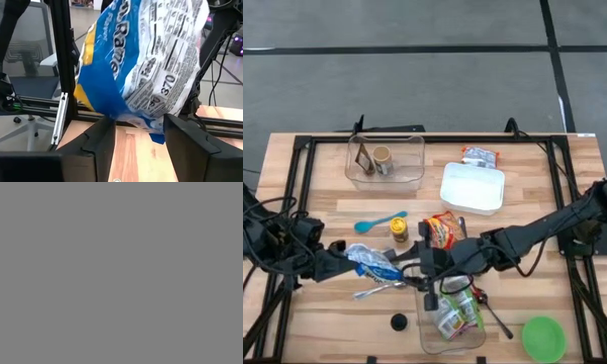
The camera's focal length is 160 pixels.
I want to know how far the ramen packet located at 140,66 is from the camera. In cm, please. Format: JSON Answer: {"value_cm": 9.3}
I need the actual distance from the ramen packet located at 140,66 to point 30,71, not the on-screen one. In cm, please. Format: JSON Answer: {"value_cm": 159.5}
Which sits in front relative to the camera, point 85,122 or point 36,38? Format: JSON Answer: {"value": "point 85,122"}
Would you say point 182,143 sits under 10 cm away from the camera? Format: JSON Answer: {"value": true}
Tell me the depth offset from point 184,153 to point 30,71. In cm, please. Format: JSON Answer: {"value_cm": 138.6}
Camera-to-point 85,146 range in cm? Format: JSON Answer: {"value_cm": 6.3}
